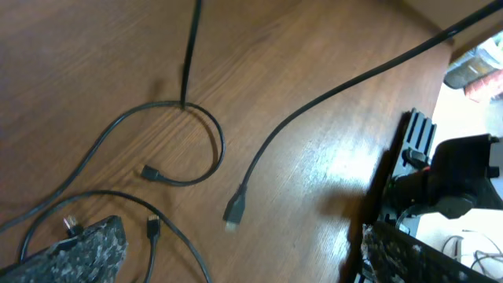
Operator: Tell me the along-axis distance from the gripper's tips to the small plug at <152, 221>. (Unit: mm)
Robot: roughly 171 millimetres
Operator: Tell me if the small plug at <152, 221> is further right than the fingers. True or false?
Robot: false
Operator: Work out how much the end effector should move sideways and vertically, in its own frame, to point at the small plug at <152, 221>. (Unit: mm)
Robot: left: 124 millimetres; down: 157 millimetres
